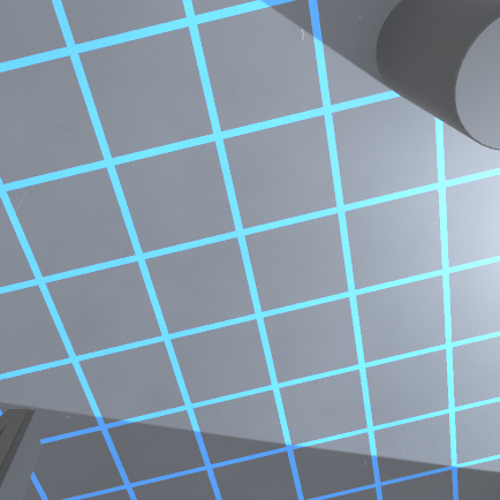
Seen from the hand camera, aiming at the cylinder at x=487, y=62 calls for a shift up.
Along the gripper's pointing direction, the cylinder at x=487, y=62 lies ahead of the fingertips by 5.3 cm.
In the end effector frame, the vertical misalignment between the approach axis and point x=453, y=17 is 7.3 cm up.
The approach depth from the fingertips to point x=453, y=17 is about 6.9 cm.
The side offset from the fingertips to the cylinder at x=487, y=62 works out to 5.3 cm to the right.
